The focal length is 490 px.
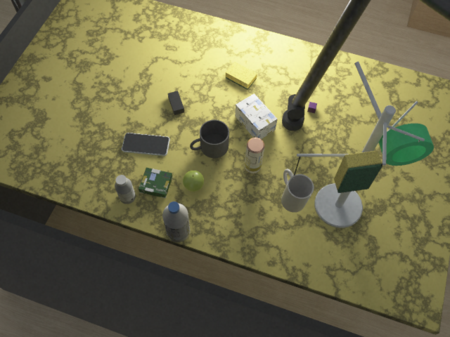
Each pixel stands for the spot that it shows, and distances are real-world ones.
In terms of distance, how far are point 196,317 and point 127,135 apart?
670 millimetres

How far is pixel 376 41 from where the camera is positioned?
2901 millimetres

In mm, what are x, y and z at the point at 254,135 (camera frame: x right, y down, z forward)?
(95, -106, 1589)

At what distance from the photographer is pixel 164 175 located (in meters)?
1.50

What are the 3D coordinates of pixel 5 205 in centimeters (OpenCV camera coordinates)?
(-87.0, 14.6, 194.2)

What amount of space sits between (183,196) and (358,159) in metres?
0.62

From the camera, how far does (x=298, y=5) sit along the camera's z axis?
3030 millimetres

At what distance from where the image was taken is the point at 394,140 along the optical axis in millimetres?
1100

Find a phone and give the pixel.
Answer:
[145,144]

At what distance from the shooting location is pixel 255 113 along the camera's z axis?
1.56 metres

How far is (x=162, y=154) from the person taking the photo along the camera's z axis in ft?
5.11

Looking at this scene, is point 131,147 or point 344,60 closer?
point 131,147

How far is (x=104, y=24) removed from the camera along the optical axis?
5.983 ft

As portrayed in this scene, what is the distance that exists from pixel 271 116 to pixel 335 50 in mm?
342

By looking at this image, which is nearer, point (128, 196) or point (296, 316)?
point (296, 316)

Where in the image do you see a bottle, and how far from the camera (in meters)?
[176,222], 1.311 meters

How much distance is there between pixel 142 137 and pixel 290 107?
48.4cm

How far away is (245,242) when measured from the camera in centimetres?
143.0

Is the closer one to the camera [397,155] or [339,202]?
[397,155]
